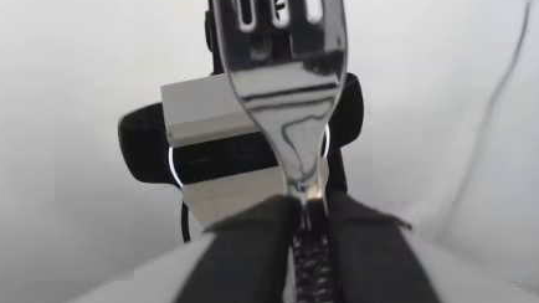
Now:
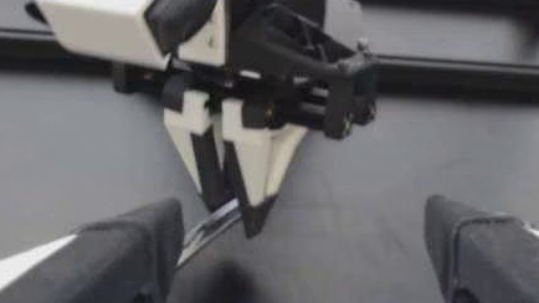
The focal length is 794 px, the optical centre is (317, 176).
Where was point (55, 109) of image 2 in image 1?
out of view
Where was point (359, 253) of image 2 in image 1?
out of view
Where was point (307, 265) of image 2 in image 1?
out of view
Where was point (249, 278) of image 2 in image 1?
out of view
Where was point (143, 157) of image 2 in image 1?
out of view
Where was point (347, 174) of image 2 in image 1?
out of view
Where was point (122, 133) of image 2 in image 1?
out of view
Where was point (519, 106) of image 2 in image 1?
out of view
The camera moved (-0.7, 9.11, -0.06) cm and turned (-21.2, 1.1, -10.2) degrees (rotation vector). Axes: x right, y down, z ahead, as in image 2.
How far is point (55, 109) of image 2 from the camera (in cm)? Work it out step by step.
In image 1: out of view, so can't triangulate
Estimated depth ≈ 55.3 cm
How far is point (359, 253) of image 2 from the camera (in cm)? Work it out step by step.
In image 1: out of view, so can't triangulate
Estimated depth ≈ 47.7 cm
